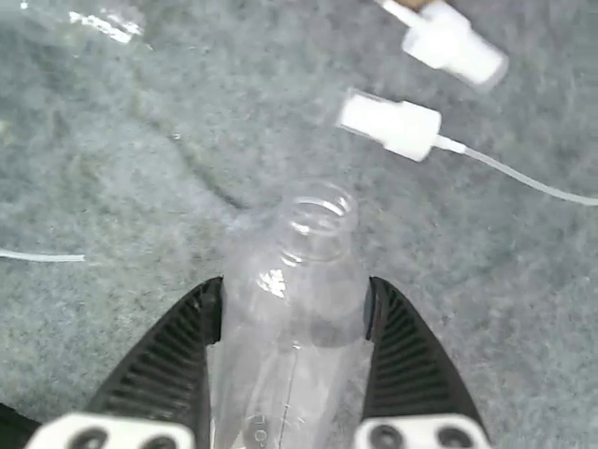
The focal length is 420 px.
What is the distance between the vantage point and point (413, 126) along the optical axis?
186mm

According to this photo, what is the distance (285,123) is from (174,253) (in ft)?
0.28

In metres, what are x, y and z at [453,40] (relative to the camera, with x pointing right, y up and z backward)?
(0.061, 0.077, -0.177)

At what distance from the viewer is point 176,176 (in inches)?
8.05

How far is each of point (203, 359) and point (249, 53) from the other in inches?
5.67

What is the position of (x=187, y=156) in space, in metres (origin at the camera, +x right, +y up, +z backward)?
(-0.058, 0.033, -0.203)

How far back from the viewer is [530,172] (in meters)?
0.21

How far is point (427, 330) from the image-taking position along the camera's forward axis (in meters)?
0.11

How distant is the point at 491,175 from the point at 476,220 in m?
0.02

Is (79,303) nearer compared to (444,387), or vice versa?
(444,387)

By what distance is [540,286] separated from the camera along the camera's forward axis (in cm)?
23.1

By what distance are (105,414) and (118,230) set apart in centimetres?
14.9

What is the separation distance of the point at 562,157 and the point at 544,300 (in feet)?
0.26

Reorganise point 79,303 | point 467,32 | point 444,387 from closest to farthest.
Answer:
point 444,387 → point 467,32 → point 79,303

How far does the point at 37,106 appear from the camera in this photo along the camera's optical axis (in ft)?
0.63

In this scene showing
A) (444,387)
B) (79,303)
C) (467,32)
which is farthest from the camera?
(79,303)

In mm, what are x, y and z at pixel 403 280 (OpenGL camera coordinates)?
(51, -30, -227)

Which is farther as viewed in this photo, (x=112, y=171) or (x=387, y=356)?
(x=112, y=171)

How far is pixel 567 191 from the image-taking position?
21.7 cm

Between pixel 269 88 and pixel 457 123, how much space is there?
0.09 metres

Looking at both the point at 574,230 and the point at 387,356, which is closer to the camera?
the point at 387,356

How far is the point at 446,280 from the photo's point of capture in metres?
0.23

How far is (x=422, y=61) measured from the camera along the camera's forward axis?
7.79 inches
